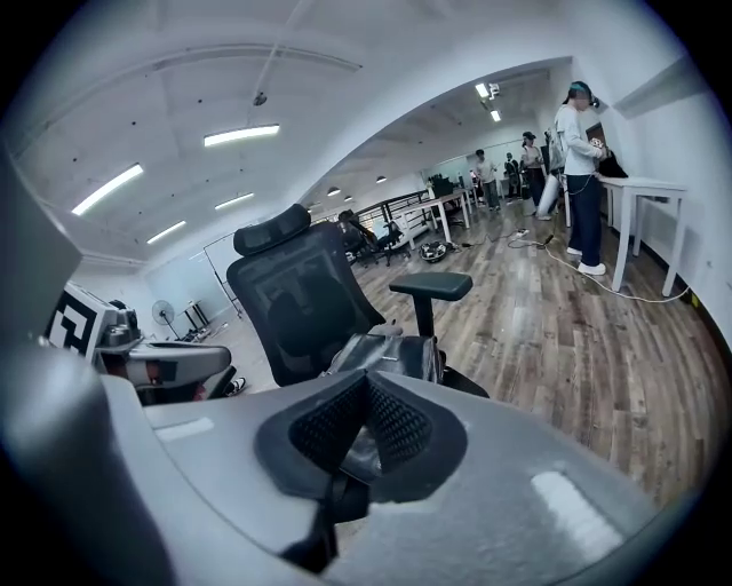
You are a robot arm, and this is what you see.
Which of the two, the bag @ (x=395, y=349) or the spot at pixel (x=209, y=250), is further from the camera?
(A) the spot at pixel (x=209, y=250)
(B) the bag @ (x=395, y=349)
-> A
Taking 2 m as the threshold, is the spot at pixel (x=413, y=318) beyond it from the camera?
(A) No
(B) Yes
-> A
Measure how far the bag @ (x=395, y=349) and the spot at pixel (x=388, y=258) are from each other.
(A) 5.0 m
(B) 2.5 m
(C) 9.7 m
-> B
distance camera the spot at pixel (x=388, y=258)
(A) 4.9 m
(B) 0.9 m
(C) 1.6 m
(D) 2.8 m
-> D
